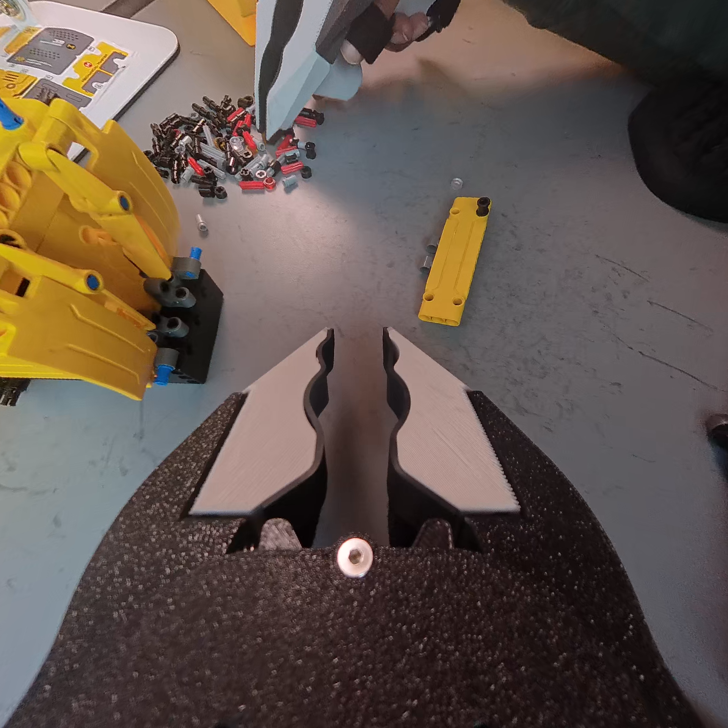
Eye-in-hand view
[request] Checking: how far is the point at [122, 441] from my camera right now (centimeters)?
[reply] 15 cm
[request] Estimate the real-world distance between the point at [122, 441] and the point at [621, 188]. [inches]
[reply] 14 in
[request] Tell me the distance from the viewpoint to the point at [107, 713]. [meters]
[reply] 0.04 m
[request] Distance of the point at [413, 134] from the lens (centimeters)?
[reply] 23 cm
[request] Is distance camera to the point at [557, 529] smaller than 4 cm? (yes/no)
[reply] No
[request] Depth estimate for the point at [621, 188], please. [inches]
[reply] 9 in
